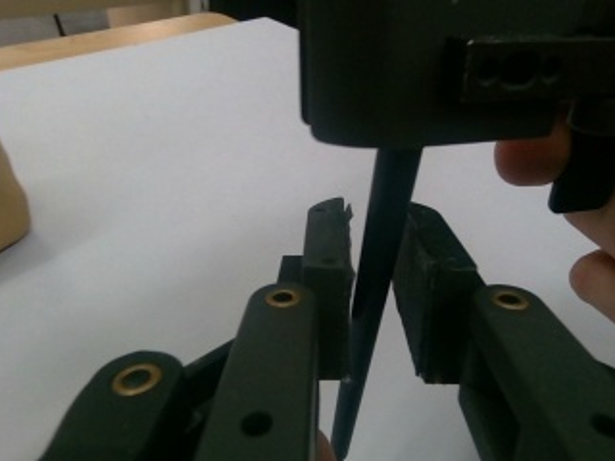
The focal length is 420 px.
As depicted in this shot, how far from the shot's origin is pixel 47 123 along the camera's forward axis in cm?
31.2

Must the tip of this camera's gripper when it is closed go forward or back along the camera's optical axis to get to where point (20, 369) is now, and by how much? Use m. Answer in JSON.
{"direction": "forward", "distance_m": 0.066}

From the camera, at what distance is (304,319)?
6.6cm

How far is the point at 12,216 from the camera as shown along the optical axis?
0.702 feet

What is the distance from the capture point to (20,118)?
31.3 cm

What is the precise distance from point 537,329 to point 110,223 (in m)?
0.237

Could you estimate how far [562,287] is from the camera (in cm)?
25.0

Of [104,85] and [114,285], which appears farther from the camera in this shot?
[104,85]

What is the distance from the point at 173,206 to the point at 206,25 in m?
0.390

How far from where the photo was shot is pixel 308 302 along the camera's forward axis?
0.069m

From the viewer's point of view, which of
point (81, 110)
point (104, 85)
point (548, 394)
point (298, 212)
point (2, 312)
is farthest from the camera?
point (104, 85)

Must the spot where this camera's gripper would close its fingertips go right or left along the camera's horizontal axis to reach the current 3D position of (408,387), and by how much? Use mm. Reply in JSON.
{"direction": "right", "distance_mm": 31}

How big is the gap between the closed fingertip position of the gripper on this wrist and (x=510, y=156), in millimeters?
41

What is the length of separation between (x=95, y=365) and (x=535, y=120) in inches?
7.42

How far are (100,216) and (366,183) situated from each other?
17.6 centimetres

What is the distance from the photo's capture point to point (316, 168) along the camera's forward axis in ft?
1.029

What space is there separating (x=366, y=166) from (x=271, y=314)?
0.891 ft

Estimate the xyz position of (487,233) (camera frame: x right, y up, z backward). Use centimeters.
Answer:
(12.5, -0.2, -28.3)

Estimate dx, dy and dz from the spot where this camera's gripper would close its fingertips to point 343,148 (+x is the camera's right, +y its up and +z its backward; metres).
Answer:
(0.014, 0.068, -0.228)

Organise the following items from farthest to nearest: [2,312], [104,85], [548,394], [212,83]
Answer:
[212,83] → [104,85] → [2,312] → [548,394]

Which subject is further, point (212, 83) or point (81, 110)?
point (212, 83)

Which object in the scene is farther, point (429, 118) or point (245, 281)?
point (245, 281)

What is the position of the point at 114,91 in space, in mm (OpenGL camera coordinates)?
(-164, 119, -362)

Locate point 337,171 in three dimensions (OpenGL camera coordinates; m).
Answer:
(0.023, 0.044, -0.315)

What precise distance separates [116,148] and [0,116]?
0.092 metres

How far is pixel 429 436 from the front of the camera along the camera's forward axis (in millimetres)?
175

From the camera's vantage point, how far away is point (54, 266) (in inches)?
8.60
